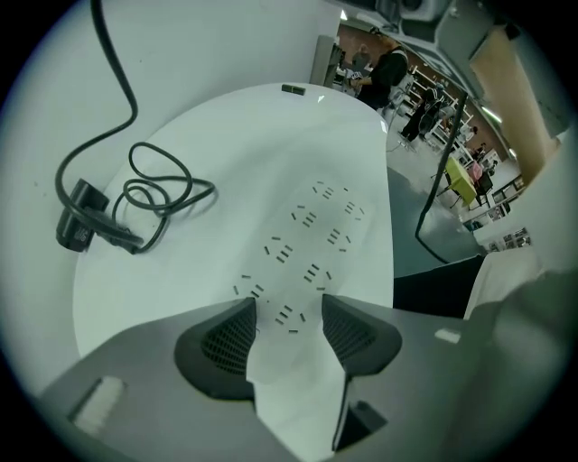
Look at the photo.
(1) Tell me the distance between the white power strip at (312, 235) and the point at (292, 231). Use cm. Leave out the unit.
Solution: 2.1
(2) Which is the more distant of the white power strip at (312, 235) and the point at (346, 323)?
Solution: white power strip at (312, 235)
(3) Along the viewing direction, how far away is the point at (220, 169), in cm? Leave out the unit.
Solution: 18.3
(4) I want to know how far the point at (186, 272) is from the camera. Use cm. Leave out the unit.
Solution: 13.0
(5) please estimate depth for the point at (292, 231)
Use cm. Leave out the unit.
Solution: 13.9
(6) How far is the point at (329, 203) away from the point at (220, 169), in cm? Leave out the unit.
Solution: 16.5
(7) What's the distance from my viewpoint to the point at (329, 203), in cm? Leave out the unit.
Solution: 15.5
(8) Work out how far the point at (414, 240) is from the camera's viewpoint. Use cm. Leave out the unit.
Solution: 106.7
